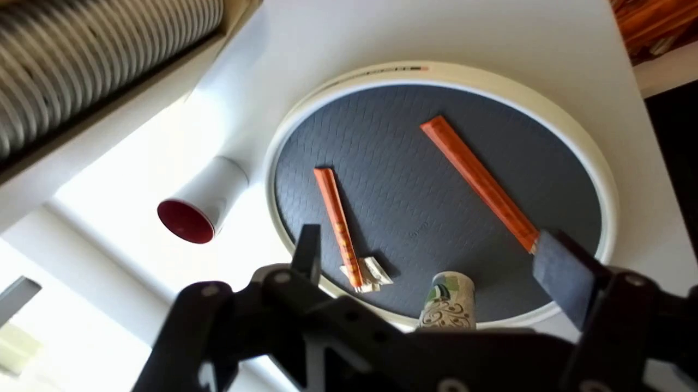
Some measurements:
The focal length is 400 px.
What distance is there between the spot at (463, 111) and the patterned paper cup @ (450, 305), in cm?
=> The vector from the spot at (463, 111) to the patterned paper cup @ (450, 305) has a length of 25.4 cm.
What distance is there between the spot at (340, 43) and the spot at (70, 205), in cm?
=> The vector from the spot at (340, 43) to the spot at (70, 205) has a length of 72.1 cm.
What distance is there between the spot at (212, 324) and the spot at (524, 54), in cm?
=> The vector from the spot at (212, 324) to the spot at (524, 54) has a length of 38.1 cm.
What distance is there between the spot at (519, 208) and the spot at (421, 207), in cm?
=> The vector from the spot at (519, 208) to the spot at (421, 207) has a length of 11.6 cm.
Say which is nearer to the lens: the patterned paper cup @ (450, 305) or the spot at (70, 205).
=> Of the patterned paper cup @ (450, 305) and the spot at (70, 205), nearest the camera position is the patterned paper cup @ (450, 305).
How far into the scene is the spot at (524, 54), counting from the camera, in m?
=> The spot at (524, 54) lies at roughly 0.377 m from the camera.
